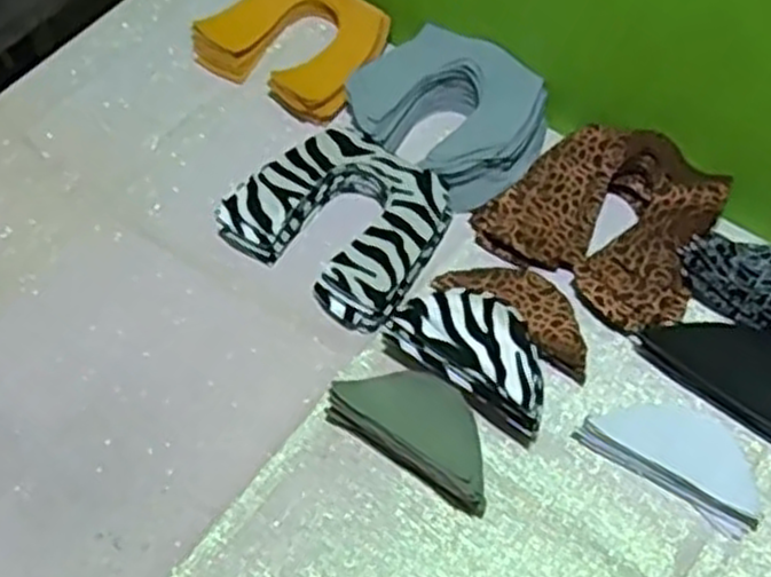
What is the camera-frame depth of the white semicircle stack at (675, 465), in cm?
58.1
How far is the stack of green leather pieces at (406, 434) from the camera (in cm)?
58.7
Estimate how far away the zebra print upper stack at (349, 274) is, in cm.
68.5
